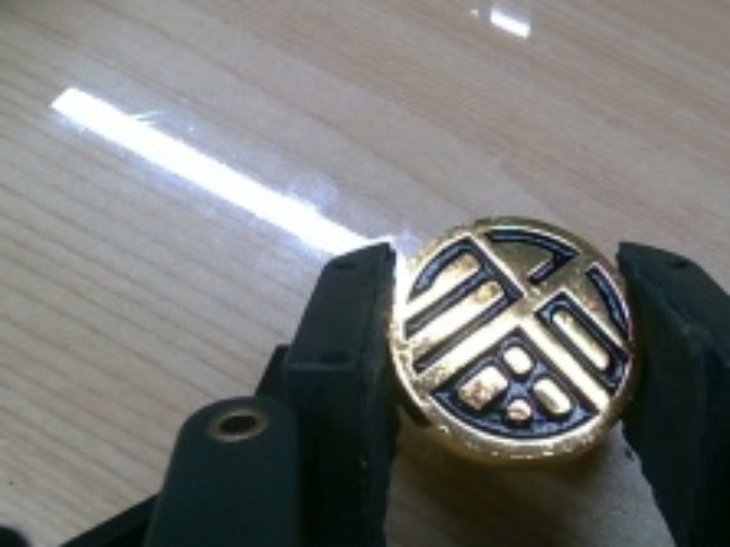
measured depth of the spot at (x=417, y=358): 0.081 m.
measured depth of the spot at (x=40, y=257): 0.125 m.
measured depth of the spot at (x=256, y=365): 0.117 m.
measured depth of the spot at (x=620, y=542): 0.105 m.
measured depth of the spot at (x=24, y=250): 0.126 m.
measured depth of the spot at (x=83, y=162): 0.133 m.
